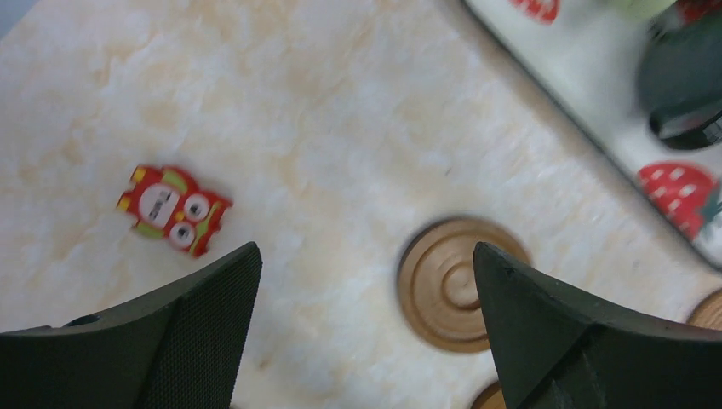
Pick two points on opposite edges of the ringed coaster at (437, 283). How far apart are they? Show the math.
Actual span ≈ 10.6 cm
Edge pixels: (427, 341), (485, 220)
Apparent span = √((485 - 427)² + (341 - 220)²) = 134 px
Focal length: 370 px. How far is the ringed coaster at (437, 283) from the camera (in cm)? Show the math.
Distance = focal length × actual span / apparent span = 370 × 10.6 / 134 = 29.3 cm
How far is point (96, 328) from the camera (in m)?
0.065
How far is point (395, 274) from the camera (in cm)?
29.4
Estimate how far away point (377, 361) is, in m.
0.300
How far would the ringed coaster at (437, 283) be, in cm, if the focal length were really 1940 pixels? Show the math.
Distance = focal length × actual span / apparent span = 1940 × 10.6 / 134 = 153.5 cm
